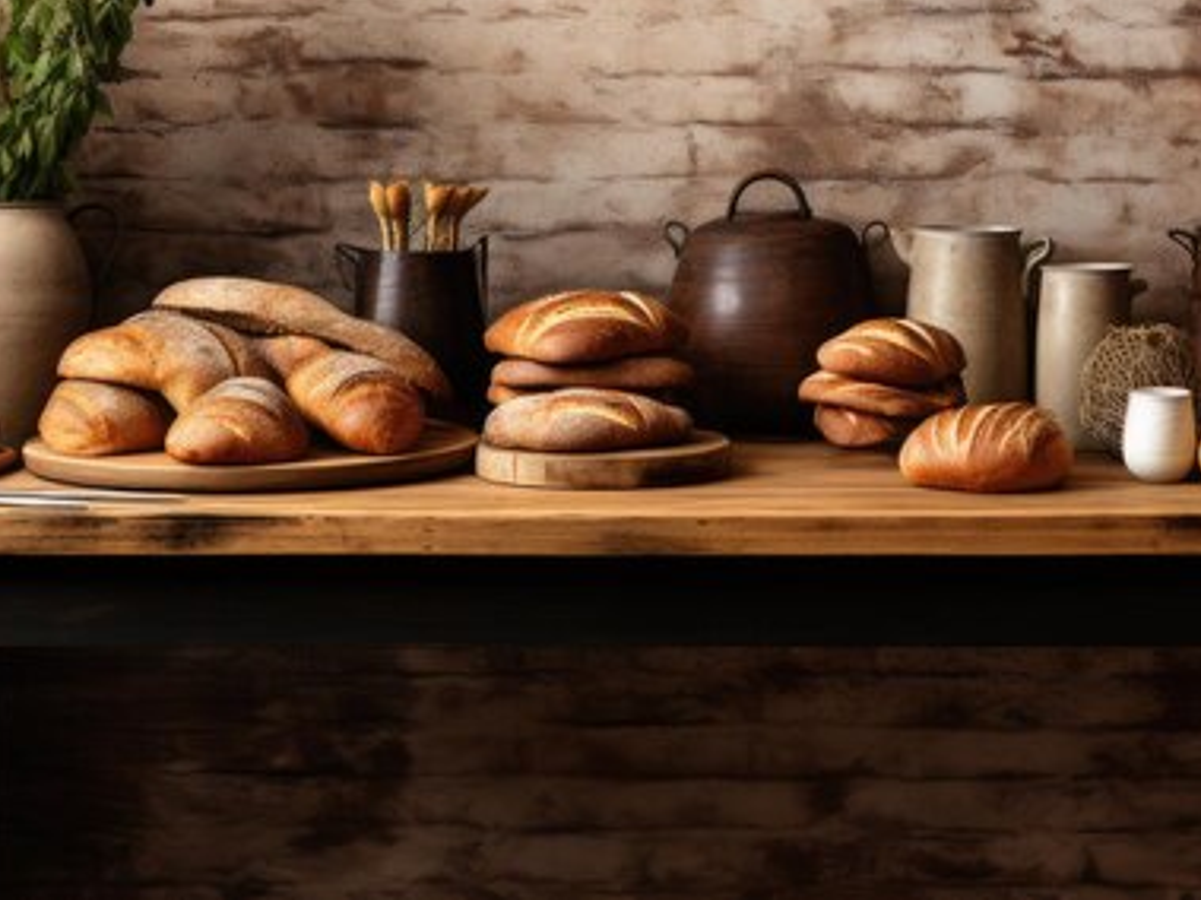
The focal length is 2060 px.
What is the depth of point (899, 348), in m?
2.762
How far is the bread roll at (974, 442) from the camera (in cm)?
252.0
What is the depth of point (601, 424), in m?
2.596
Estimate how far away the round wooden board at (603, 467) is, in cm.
256.1
